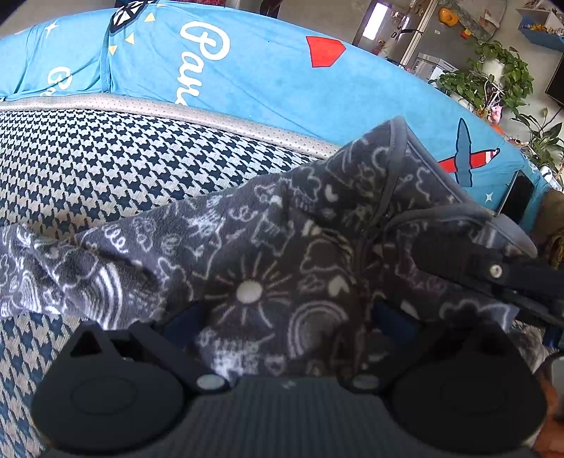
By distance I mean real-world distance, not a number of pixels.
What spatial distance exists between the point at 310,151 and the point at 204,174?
162 mm

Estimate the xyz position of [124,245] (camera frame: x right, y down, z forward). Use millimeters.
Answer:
(-120, 1, 166)

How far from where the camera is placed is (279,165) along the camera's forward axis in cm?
31.1

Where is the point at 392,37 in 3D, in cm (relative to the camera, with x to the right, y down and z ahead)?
(105.6, -208.2, 189.6)

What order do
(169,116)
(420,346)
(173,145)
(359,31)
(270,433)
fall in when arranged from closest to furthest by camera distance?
(270,433), (420,346), (173,145), (169,116), (359,31)

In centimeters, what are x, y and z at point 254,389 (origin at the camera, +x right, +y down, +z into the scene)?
(-0.8, 3.5, 5.5)

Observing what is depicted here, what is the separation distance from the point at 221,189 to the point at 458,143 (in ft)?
1.330

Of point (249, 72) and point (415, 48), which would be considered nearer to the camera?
point (249, 72)

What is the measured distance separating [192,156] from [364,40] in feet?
14.064

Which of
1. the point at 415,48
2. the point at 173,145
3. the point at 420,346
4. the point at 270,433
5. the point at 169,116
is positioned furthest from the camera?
the point at 415,48

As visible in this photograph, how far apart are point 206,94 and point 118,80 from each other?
0.159 metres

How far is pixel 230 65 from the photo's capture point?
305mm

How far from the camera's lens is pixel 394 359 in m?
0.066

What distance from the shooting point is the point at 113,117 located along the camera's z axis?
287mm

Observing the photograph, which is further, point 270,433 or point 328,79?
point 328,79

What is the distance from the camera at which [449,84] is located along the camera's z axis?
1066 millimetres

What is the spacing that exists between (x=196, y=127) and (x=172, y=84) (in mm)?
92

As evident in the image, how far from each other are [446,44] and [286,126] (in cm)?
211.9

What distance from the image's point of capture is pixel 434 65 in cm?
117.8

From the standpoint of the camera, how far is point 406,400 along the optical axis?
4.9 centimetres

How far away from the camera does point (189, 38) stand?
273 mm

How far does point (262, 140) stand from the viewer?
0.342 meters

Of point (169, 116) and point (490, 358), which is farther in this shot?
point (169, 116)
